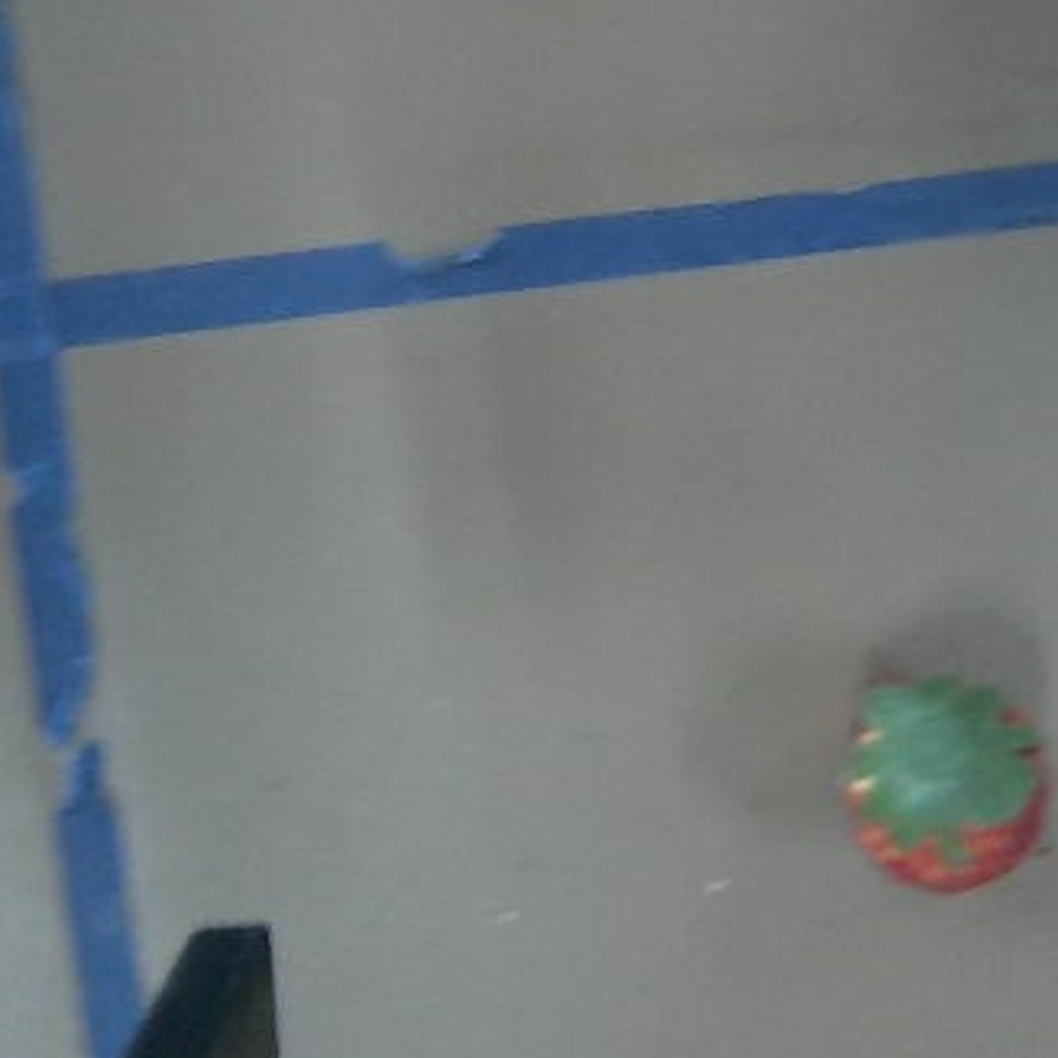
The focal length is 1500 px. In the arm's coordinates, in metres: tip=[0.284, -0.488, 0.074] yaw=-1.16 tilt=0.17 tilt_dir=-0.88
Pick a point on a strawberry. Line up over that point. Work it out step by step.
Strawberry: at (943, 761)
Going straight down, the gripper lands at: (608, 749)
Offset right in the image ≈ 0.045 m
Offset up in the image ≈ 0.002 m
Image right, in the arm's axes = (cos(yaw), sin(yaw)) = (cos(-1.16), sin(-1.16)) = (0.399, -0.917)
Image up, in the arm's axes = (-sin(yaw), cos(yaw)) = (0.917, 0.399)
Move = offset right × image right + offset up × image up = 0.045 × (0.399, -0.917) + 0.002 × (0.917, 0.399) = (0.020, -0.040) m
New position = tip + move = (0.284, -0.488) + (0.020, -0.040) = (0.304, -0.528) m
Distance to move = √(0.020² + (-0.040)²) = 0.045 m
Lined up before moving (within 0.02 m)? 0.045 ≥ 0.02, so no
